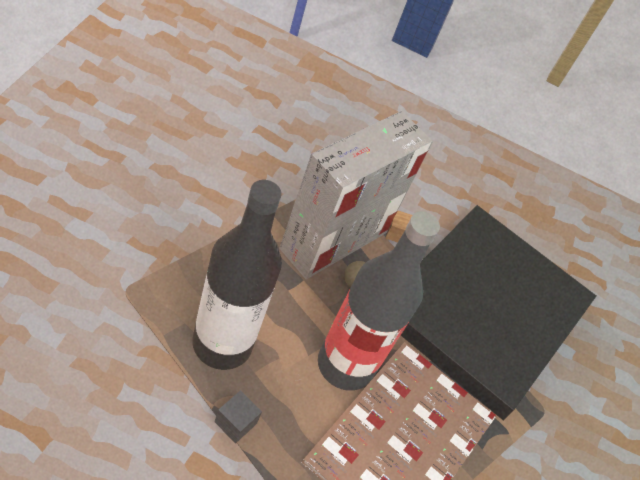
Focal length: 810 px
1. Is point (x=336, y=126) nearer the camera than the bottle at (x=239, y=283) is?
no
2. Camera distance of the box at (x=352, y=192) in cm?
approx. 96.1 cm
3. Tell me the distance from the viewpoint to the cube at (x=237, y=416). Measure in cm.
approx. 91.2 cm
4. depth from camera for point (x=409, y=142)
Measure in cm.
approx. 100.0 cm
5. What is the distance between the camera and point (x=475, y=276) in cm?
approx. 111.5 cm
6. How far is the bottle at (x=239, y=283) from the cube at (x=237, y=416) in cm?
approx. 17.5 cm
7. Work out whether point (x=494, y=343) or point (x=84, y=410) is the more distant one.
point (x=494, y=343)
